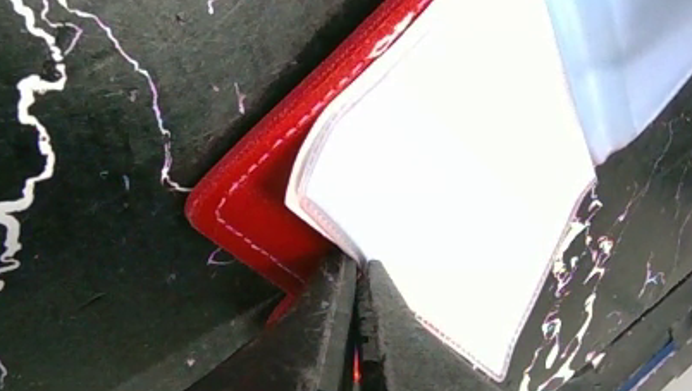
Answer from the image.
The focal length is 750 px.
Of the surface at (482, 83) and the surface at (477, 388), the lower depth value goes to the surface at (477, 388).
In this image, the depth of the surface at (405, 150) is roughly 14 cm.
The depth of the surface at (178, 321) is 14 cm.
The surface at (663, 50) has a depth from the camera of 18 cm.
